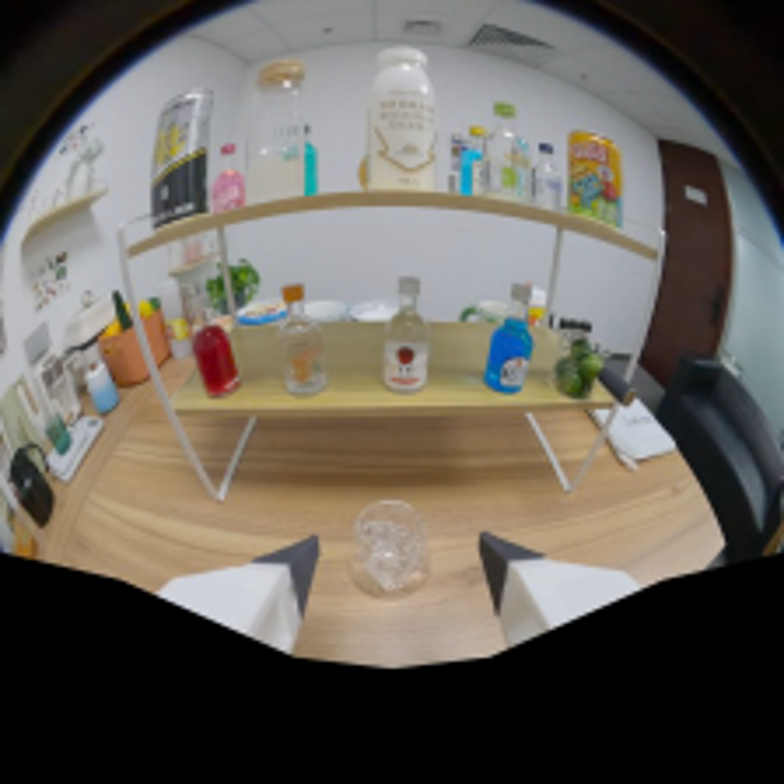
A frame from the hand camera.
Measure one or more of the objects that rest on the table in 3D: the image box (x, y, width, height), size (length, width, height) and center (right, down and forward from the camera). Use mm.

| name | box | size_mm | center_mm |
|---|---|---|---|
| clear glass cup | [350, 500, 80, 98] | [75, 73, 77] | [1, 156, 265] |

